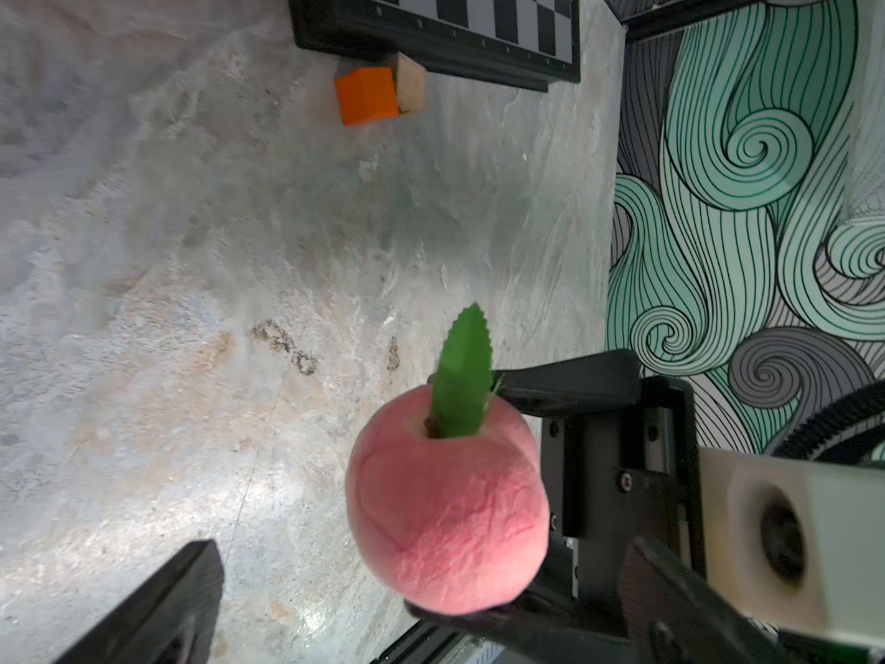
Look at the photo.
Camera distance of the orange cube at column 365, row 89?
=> about 28.2 centimeters
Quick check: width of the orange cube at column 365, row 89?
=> about 4.0 centimeters
